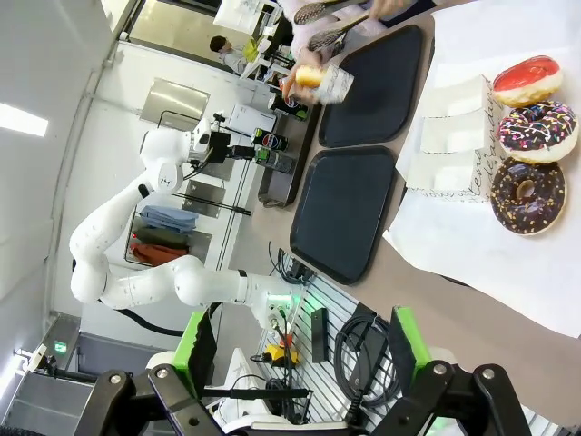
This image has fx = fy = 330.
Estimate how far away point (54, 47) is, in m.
2.483
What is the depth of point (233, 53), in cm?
362.7
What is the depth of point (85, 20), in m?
2.826
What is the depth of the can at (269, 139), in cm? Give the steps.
Physical size ~ 11.6 cm
Opposite edges: (253, 135), (287, 145)
Apparent size = sqrt((287 - 253)**2 + (145 - 135)**2) = 35 px
Distance = focal length * physical size / apparent size = 330 * 11.6 / 35 = 109.4 cm
